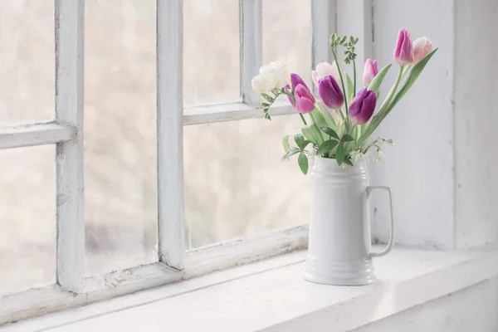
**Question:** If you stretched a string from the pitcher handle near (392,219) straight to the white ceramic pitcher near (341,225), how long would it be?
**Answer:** 0.08 m

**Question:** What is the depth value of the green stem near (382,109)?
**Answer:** 1.64 m

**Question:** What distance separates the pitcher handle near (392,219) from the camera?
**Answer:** 1.65 m

